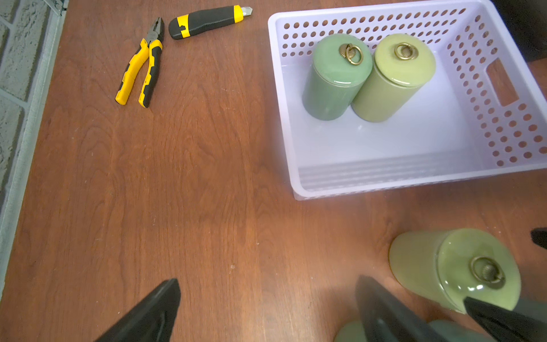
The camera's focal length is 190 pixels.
[request] If the camera were level and pointing due south, would the basket at (468,130) be toward the west or east?
[A] east [B] west
[reply] B
[request] If the gripper is at the image centre, which way, left or right, must it move in the image to reach the basket at (468,130)?
[A] left [B] right
[reply] B
